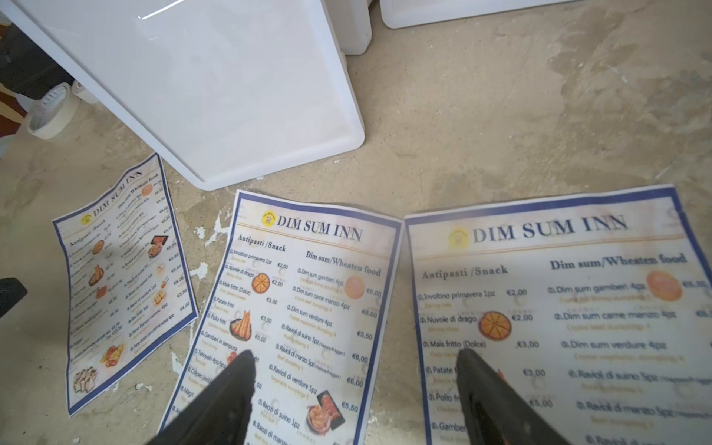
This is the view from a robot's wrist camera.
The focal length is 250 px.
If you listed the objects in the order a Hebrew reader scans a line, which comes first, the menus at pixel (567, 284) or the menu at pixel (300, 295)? The menus.
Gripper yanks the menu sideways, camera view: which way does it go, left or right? Right.
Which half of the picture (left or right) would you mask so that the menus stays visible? Left.
